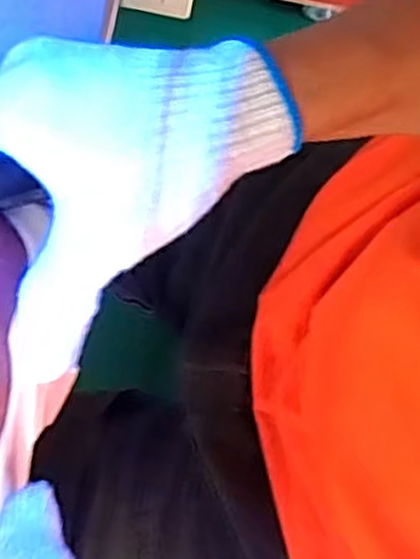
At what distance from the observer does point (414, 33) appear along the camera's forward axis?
31.8 cm

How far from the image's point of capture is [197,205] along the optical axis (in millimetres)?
287

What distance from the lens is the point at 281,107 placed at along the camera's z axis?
28.9 centimetres

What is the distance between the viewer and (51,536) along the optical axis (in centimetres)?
27.7

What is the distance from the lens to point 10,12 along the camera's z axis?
1.190ft

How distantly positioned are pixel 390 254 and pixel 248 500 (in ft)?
0.625

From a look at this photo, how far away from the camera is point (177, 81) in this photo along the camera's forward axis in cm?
27.6

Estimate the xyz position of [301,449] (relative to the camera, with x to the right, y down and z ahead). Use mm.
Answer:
(52, 97, 464)

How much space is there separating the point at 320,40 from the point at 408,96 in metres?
0.051

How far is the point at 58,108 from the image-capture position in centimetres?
26.1

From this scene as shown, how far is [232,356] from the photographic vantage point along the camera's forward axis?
510 mm

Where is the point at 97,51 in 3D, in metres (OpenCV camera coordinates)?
(-0.045, -0.091, 0.281)

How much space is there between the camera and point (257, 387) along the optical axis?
1.653ft

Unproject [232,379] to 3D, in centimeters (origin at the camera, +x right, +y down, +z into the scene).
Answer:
(1.4, 6.3, 50.7)
